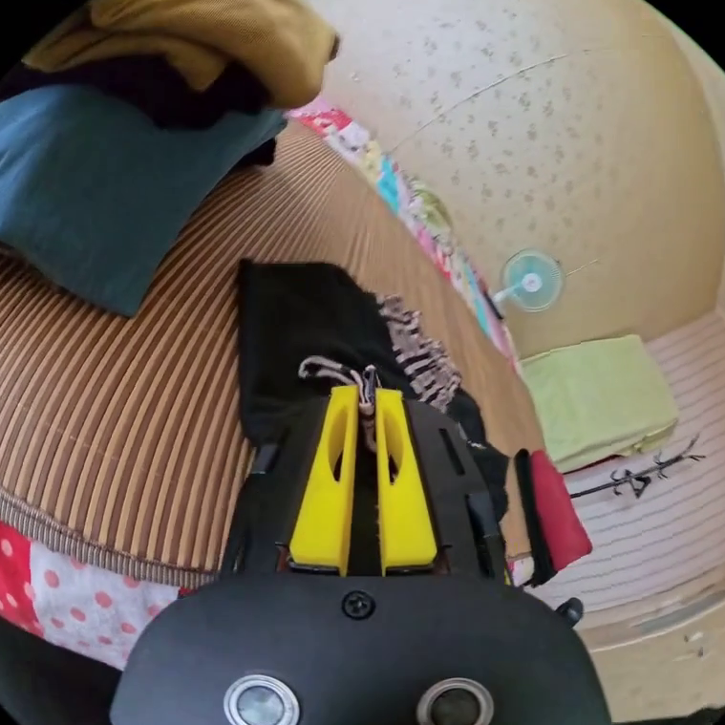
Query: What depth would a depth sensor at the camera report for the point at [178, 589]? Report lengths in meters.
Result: 0.100
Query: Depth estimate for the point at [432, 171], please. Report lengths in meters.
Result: 1.329
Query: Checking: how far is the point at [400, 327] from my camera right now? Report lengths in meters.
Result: 0.439
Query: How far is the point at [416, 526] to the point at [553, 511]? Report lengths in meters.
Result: 0.920
